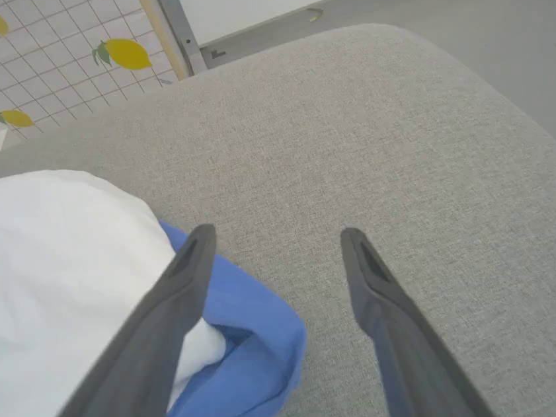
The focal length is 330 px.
When point (102,377) and point (317,79) are compared by camera distance, the farther is point (317,79).
The estimated depth of point (274,115) from the camera is 29.8 cm.
In camera coordinates, point (418,149) has a depth of 25.8 cm.
The camera sees point (8,57) at a depth of 69.1 cm.
In this photo, of point (51,352) and point (499,103), the more distant one is point (499,103).
